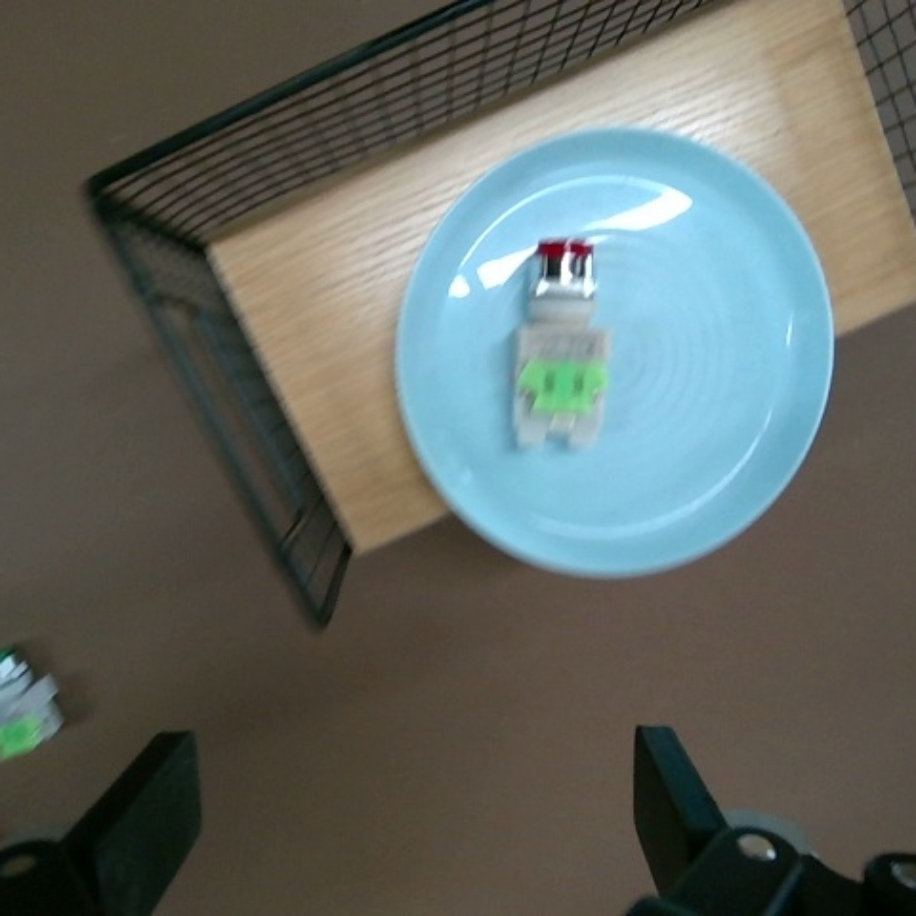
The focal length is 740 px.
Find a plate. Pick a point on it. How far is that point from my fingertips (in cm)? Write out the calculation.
Where the fingertips would meet: at (421, 745), depth ≈ 16.4 cm
Plate: at (714, 304), depth ≈ 30.3 cm
Forward = object depth - fingertip depth = 30.3 - 16.4 = 13.9 cm
Right of the fingertips ≈ 11.2 cm
Down from the fingertips ≈ -12.9 cm
Distance = sqrt(forward^2 + right^2 + down^2) = sqrt(13.9^2 + 11.2^2 + (-12.9)^2) = 22.0 cm
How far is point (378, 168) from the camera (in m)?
0.296
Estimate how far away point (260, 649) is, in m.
0.500
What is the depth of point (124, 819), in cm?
11.8
